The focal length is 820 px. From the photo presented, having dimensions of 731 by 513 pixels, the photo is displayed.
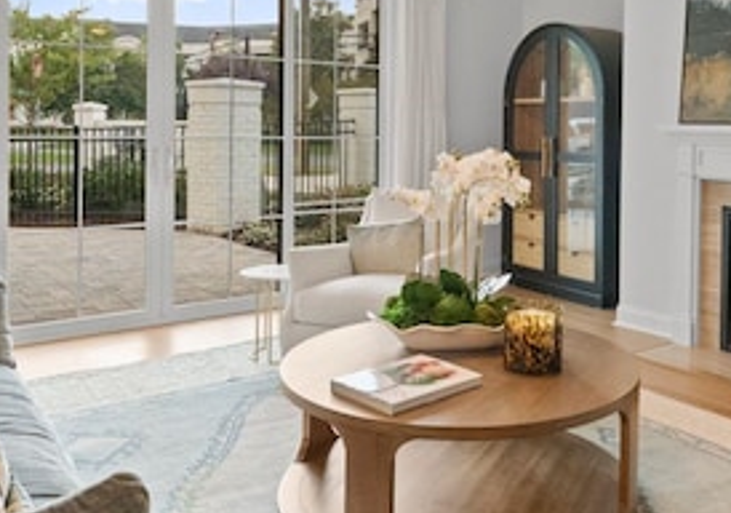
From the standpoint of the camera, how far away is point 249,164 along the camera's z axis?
5.37 meters

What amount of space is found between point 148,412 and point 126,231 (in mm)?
1770

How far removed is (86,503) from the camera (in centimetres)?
120

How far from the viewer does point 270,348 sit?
14.7ft

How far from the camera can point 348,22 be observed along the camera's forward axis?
5.64 metres

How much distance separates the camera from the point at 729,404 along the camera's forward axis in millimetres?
3483

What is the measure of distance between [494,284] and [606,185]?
2.53m

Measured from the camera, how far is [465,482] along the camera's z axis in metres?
2.72

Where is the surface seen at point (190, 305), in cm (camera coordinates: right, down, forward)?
(-103, 27, 535)

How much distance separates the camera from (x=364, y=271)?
4.26 meters

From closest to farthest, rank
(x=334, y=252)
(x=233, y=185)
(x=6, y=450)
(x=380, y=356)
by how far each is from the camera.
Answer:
(x=6, y=450)
(x=380, y=356)
(x=334, y=252)
(x=233, y=185)

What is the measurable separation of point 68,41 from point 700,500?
402 cm

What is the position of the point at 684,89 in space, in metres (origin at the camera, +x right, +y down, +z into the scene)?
(1.72, -0.90, 4.17)

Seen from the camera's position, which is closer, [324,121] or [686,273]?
[686,273]

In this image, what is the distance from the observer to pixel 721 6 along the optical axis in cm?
388

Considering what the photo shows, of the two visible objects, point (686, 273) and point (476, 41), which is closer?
point (686, 273)

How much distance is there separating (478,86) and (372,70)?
876 mm

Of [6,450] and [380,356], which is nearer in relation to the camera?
[6,450]

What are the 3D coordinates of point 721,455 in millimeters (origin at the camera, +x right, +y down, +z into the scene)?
(1298, 714, 2954)

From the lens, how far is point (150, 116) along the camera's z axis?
5.02m

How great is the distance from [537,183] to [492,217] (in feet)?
9.69

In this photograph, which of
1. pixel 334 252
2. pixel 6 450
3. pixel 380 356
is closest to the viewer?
pixel 6 450

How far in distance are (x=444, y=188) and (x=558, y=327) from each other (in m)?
0.72
